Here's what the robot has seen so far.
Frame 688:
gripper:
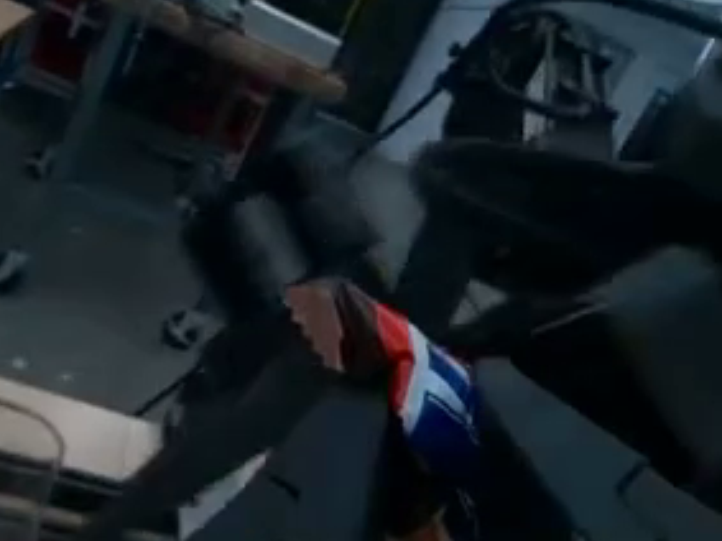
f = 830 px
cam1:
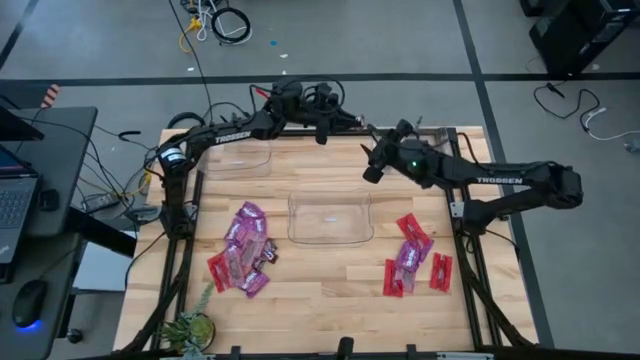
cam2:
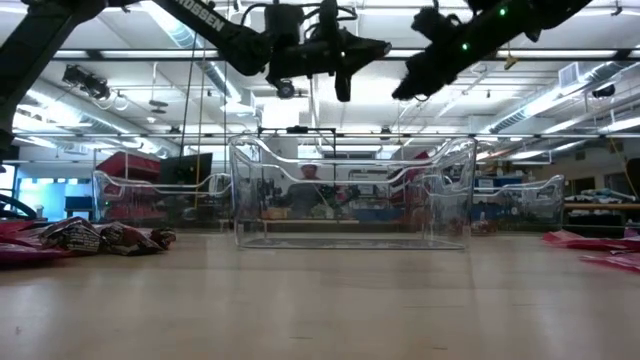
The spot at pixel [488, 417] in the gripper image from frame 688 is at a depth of 0.090 m.
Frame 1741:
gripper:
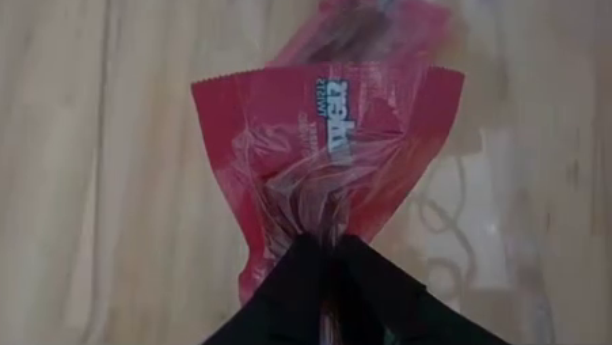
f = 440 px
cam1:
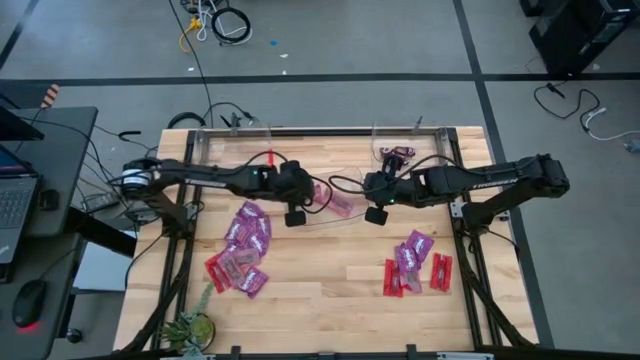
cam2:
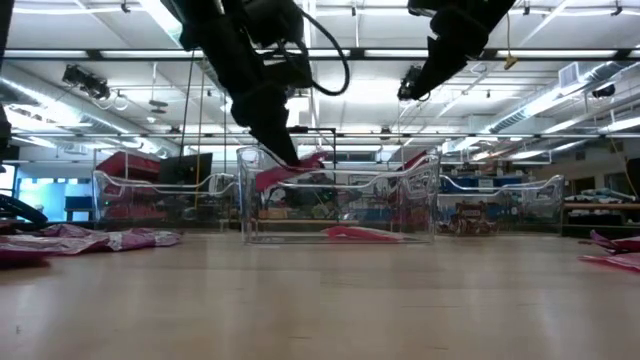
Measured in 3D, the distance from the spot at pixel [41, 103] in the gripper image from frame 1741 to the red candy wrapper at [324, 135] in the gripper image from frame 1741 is 0.224 m.
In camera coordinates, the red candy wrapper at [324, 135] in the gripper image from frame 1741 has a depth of 0.111 m.
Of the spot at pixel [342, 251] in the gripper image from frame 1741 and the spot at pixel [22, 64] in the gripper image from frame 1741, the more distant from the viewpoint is the spot at pixel [22, 64] in the gripper image from frame 1741.
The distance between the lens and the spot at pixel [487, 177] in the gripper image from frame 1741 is 0.203 m.
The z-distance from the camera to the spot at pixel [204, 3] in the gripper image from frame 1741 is 0.253 m.
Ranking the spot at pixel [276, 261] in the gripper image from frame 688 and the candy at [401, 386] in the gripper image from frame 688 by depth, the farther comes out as the spot at pixel [276, 261] in the gripper image from frame 688.
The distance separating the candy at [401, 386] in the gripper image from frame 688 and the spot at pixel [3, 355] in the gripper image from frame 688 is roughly 2.206 m.
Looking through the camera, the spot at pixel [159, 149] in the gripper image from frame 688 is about 3.544 m away.
